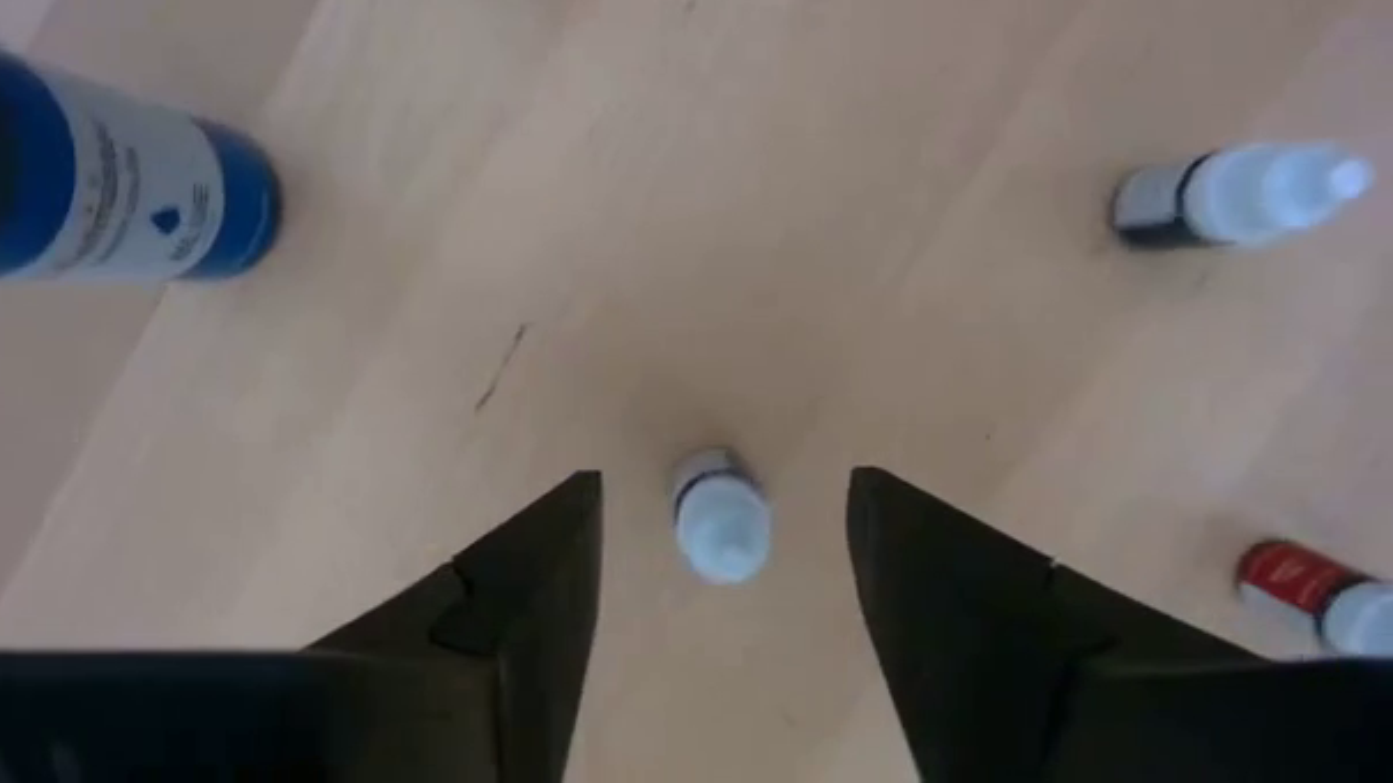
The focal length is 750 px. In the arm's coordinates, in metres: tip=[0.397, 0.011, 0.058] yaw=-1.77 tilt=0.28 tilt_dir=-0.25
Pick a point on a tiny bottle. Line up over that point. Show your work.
Tiny bottle: at (721, 519)
Going straight down, the gripper lands at: (709, 448)
Error right in the image ≈ 0.001 m
Error up in the image ≈ -0.008 m
Image right, in the arm's axes = (cos(yaw), sin(yaw)) = (cos(-1.77), sin(-1.77)) = (-0.198, -0.980)
Image up, in the arm's axes = (-sin(yaw), cos(yaw)) = (0.980, -0.198)
Move = error right × image right + error up × image up = 0.001 × (-0.198, -0.980) + (-0.008) × (0.980, -0.198) = (-0.008, 0.001) m
Goal = tip + move = (0.397, 0.011) + (-0.008, 0.001) = (0.389, 0.012) m
Length of the move = √((-0.008)² + 0.001²) = 0.008 m
Lined up already (within 0.02 m)? 0.008 < 0.02, so yes
